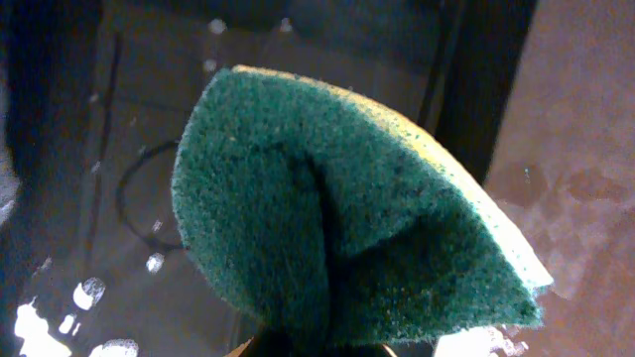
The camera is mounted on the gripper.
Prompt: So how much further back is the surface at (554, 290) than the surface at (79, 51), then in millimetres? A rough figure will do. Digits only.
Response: 40

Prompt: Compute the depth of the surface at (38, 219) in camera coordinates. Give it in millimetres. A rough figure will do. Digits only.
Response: 135

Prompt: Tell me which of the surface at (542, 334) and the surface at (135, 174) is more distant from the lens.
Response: surface at (542, 334)

